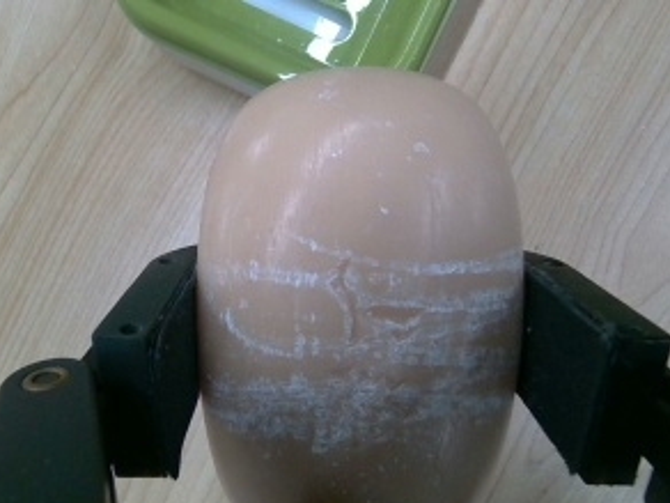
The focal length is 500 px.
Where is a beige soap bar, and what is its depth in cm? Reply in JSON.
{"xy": [361, 249], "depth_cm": 6.5}
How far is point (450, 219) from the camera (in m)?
0.067
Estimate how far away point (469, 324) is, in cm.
6.9
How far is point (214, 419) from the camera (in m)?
0.076
